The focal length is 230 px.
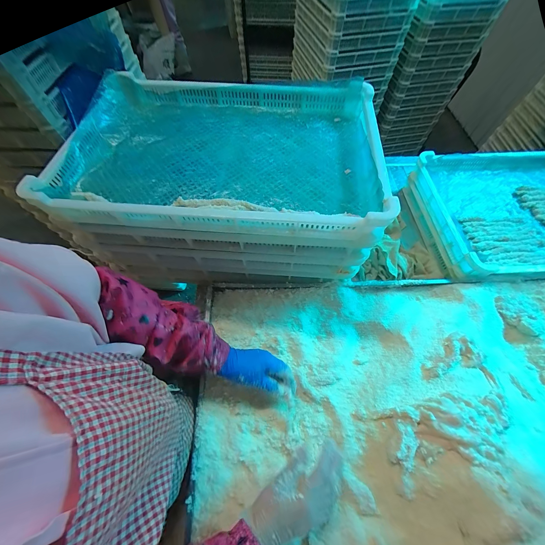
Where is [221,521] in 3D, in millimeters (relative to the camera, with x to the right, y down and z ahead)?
(-75, 364, 340)

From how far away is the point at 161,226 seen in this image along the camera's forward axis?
0.403 metres

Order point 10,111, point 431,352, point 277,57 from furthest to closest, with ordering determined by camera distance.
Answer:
point 277,57 > point 10,111 > point 431,352

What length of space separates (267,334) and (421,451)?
31.2 cm

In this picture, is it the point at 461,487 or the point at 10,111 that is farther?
the point at 10,111

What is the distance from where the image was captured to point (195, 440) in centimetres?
38.2

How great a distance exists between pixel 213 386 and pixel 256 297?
196 millimetres

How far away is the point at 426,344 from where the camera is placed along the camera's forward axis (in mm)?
454

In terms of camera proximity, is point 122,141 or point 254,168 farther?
point 122,141

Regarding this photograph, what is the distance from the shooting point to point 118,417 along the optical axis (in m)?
0.203

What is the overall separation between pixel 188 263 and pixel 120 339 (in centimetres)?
21.3

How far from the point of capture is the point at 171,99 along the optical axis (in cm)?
57.2

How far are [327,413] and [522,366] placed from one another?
1.327 ft

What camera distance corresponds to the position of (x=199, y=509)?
0.346m

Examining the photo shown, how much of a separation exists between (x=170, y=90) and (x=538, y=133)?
6.238 feet

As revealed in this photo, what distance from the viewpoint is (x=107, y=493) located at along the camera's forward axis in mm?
174

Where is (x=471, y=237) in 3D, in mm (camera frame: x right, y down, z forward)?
(509, -91, 593)

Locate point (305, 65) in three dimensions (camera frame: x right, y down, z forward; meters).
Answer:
(0.208, -1.318, 1.479)

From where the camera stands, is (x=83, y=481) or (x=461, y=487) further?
(x=461, y=487)

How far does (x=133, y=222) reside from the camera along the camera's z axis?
406mm

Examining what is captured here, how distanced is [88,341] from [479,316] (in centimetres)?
67.6

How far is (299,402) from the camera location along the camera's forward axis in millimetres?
437

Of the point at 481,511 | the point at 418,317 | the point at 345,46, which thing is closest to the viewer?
the point at 481,511
